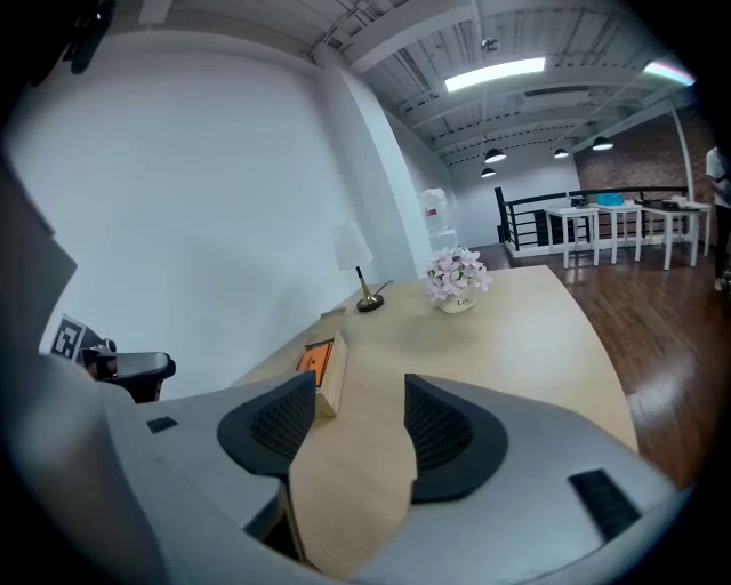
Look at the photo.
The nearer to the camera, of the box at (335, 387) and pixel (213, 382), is the box at (335, 387).
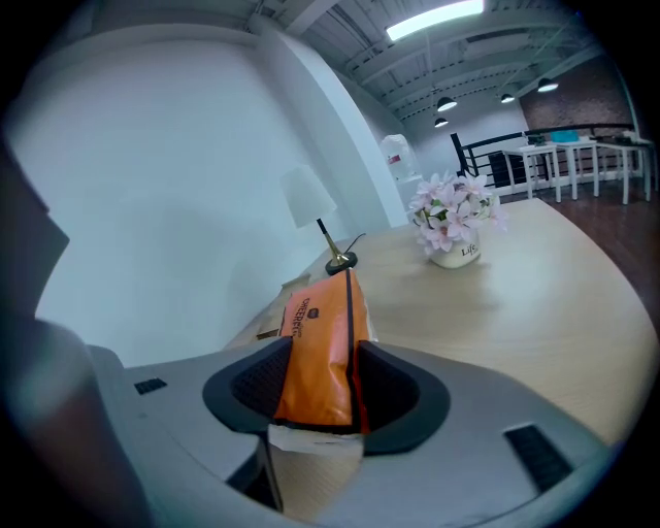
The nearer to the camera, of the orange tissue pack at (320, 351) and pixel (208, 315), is the orange tissue pack at (320, 351).
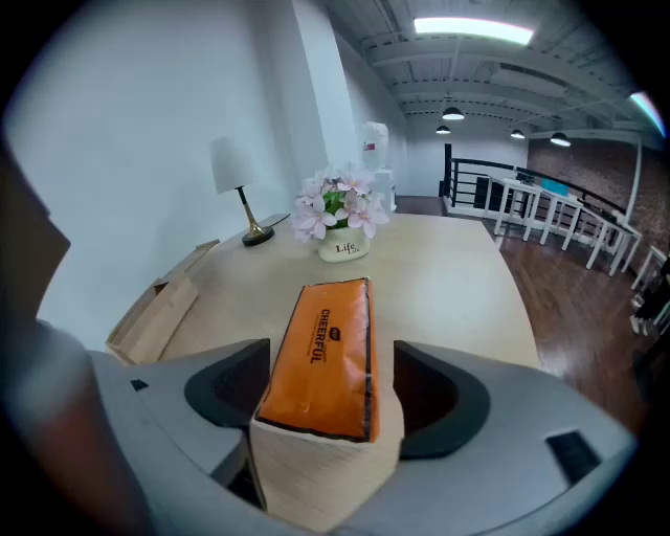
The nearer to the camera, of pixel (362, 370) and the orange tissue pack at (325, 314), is pixel (362, 370).
